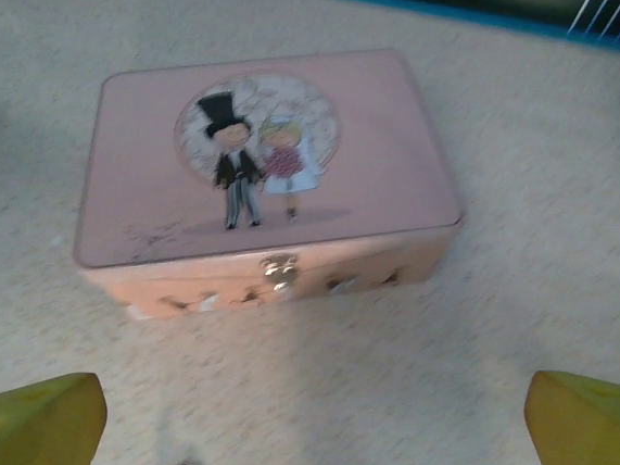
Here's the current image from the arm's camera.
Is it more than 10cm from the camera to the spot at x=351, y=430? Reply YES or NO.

YES

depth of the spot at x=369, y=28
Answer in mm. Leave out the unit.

508

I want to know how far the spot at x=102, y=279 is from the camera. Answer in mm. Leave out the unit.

253

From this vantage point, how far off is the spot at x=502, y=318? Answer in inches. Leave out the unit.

12.6

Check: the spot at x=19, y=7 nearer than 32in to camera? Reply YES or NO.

YES

